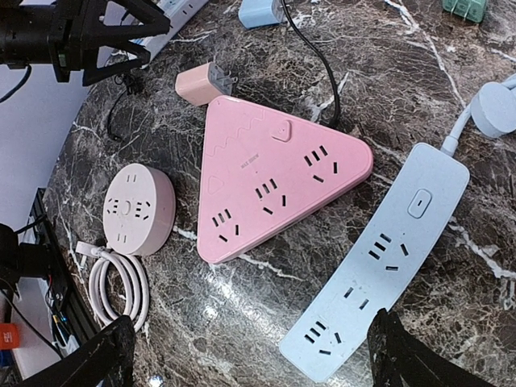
Please determine the vector pointing from the gripper's fingertips to the pink adapter, with components in m along the camera axes (x right, y forward, z up).
Answer:
(0.017, 0.100, 0.072)
Where does the long white power strip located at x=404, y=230 lie, in m, relative to the point between the gripper's closed fingertips? Use camera axes x right, y forward, z up.
Answer:
(0.094, 0.057, 0.030)
